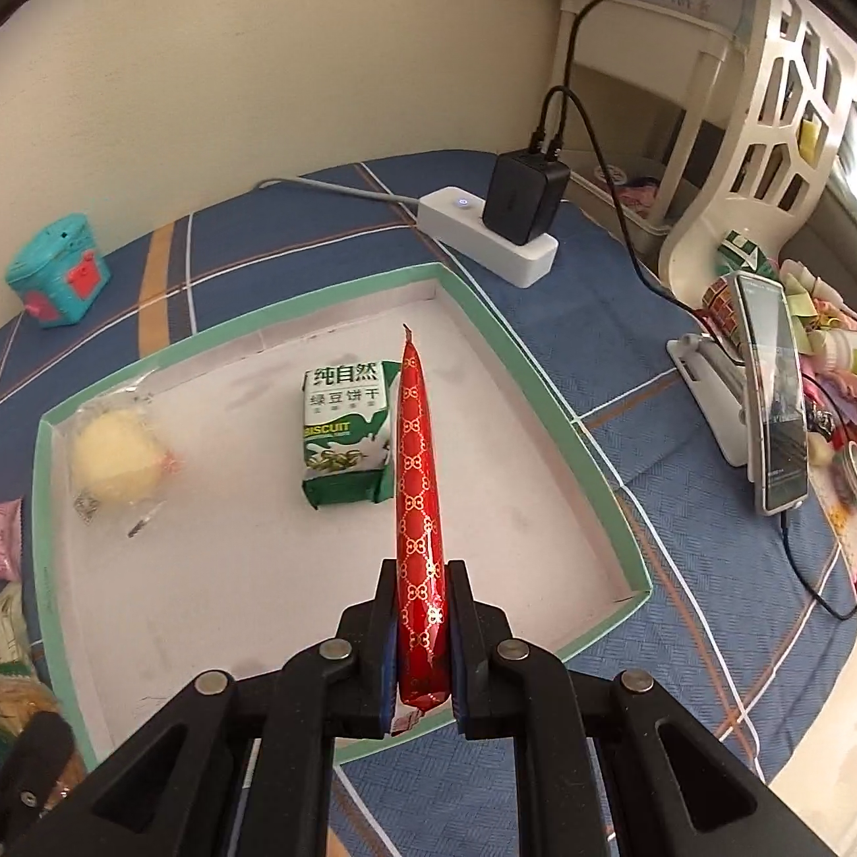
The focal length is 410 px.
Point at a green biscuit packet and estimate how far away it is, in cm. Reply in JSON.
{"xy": [344, 434], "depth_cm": 18.1}
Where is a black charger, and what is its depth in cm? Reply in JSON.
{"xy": [496, 223], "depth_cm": 25.4}
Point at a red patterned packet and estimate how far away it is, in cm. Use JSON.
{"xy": [419, 520], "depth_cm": 10.1}
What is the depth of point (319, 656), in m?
0.075
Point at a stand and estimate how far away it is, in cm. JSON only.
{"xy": [715, 403], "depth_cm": 23.7}
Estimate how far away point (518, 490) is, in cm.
20.3
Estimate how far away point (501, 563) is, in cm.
18.6
